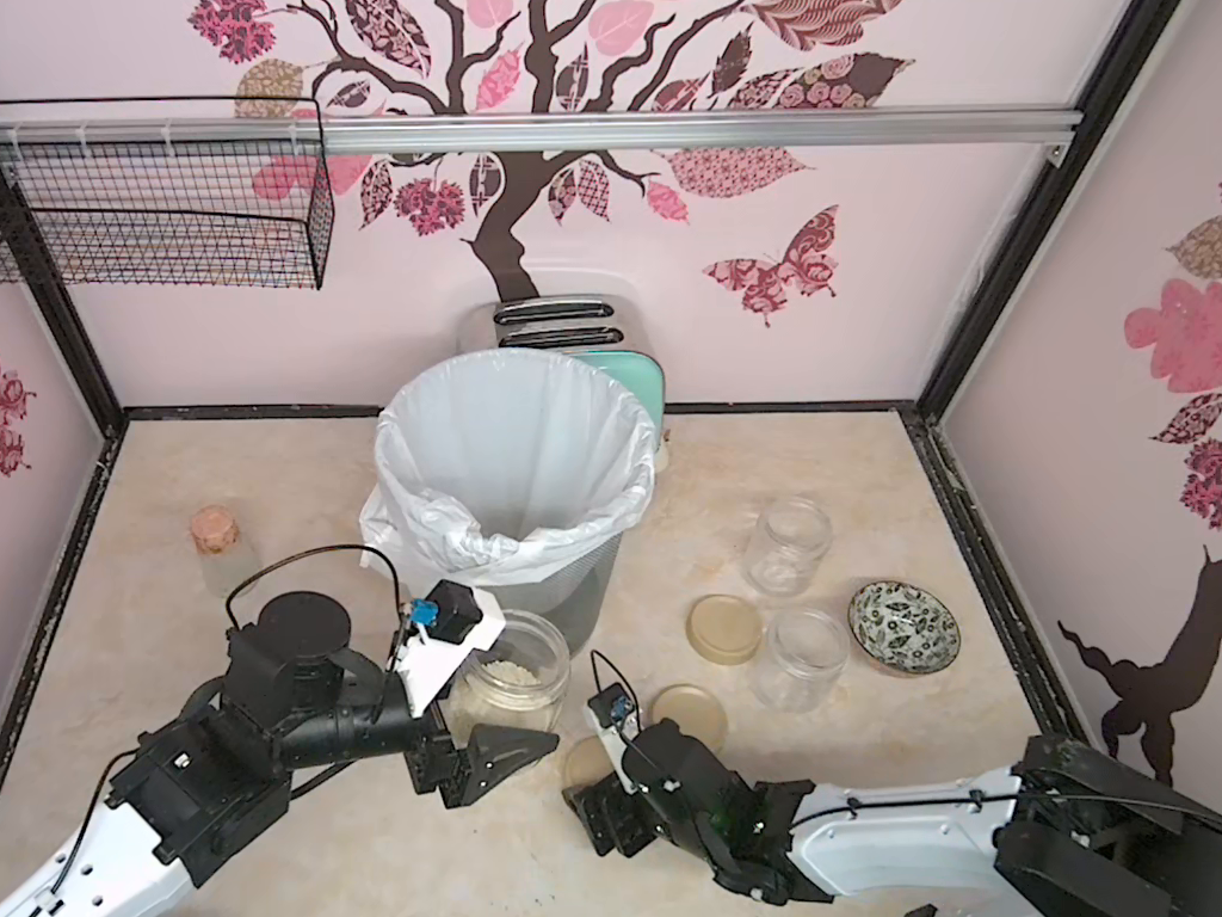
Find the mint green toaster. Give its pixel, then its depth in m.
(609, 333), 1.076 m
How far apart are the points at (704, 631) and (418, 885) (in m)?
0.414
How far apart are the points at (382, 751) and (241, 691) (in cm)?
11.4
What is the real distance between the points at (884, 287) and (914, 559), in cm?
36.8
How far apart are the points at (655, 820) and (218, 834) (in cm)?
40.6
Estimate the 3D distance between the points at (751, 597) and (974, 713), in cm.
26.3
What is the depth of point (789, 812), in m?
0.649
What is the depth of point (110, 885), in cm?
46.6
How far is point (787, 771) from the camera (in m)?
0.918
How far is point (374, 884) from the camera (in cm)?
83.5
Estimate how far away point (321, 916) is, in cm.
82.4
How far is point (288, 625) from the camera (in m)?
0.528
